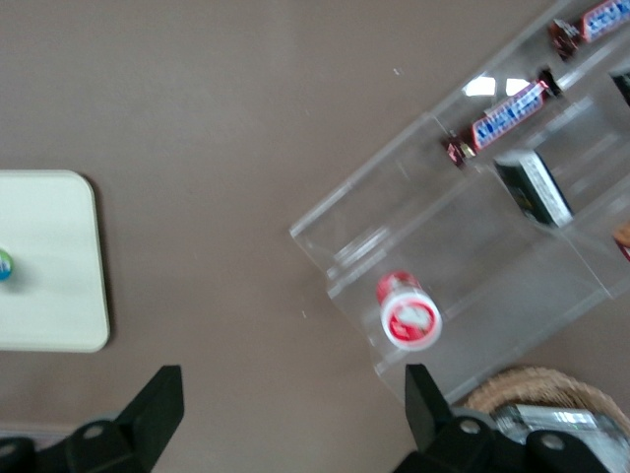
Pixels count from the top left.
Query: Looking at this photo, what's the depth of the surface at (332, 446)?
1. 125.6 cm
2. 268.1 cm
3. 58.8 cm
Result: 3
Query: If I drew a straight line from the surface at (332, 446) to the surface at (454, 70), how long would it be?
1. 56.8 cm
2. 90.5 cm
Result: 1
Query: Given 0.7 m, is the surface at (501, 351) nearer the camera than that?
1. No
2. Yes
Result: 2
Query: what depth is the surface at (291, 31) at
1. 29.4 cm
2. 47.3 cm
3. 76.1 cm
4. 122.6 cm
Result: 2
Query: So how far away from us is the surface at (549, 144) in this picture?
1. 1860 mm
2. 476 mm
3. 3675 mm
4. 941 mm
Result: 2
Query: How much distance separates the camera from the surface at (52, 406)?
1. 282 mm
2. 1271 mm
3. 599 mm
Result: 3
